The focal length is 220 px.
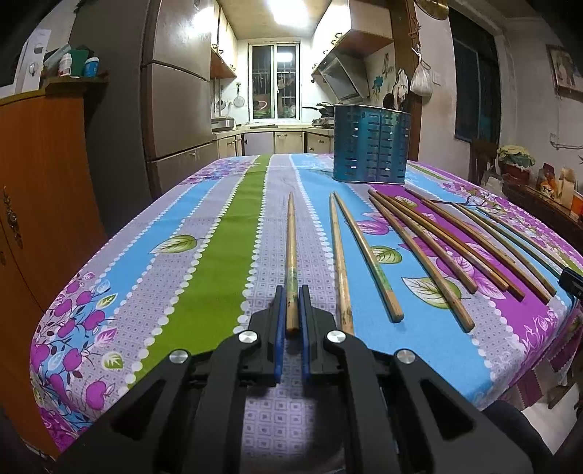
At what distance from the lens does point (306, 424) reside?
7.0cm

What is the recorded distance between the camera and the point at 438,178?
1.616 feet

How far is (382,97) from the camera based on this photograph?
156.3cm

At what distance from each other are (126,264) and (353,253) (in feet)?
0.692

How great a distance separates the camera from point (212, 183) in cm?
40.6

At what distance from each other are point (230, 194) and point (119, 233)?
17.8 centimetres

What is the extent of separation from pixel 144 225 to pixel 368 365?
291 millimetres

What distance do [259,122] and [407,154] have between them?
3226mm

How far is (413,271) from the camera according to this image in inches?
6.29

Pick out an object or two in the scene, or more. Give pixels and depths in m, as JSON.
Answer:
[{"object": "tablecloth", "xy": [204, 263], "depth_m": 0.175}]

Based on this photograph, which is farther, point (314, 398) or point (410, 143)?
point (410, 143)

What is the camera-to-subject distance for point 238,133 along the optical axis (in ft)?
7.315

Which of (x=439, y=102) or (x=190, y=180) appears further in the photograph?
(x=439, y=102)

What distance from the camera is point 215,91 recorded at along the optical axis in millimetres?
2593

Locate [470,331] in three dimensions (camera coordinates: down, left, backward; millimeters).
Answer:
(57, -114, -99)

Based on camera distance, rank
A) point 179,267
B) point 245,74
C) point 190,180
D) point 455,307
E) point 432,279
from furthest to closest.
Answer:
point 245,74 > point 190,180 > point 179,267 > point 432,279 > point 455,307

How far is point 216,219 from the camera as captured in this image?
0.828 feet

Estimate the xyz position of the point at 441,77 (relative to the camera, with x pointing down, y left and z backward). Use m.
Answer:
(-1.157, -1.060, -0.983)
